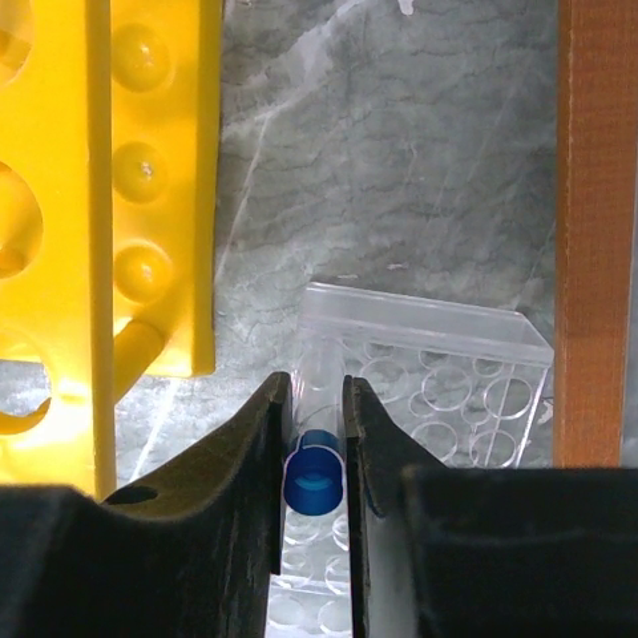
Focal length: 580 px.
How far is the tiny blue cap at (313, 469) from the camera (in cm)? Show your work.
Real span: about 1.7 cm
Opposite edges: (313, 431), (313, 515)
Apparent span = 515 - 431 = 84 px
Depth = focal length * real span / apparent span = 580 * 1.7 / 84 = 11.7 cm
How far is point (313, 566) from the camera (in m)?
0.236
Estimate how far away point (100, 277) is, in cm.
10.5
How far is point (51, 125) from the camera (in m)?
0.094
